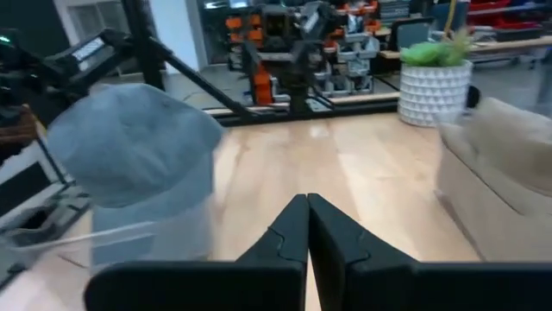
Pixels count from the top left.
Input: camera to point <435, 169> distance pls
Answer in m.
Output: Roughly 0.438 meters.
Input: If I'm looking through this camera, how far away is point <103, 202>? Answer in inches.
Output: Estimated at 11.4 inches.
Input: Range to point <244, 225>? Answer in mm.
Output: It's 364 millimeters away.
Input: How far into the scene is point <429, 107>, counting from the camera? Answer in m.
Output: About 0.572 meters.
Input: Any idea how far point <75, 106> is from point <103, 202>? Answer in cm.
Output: That's roughly 10.9 centimeters.
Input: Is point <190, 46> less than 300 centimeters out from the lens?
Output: nope
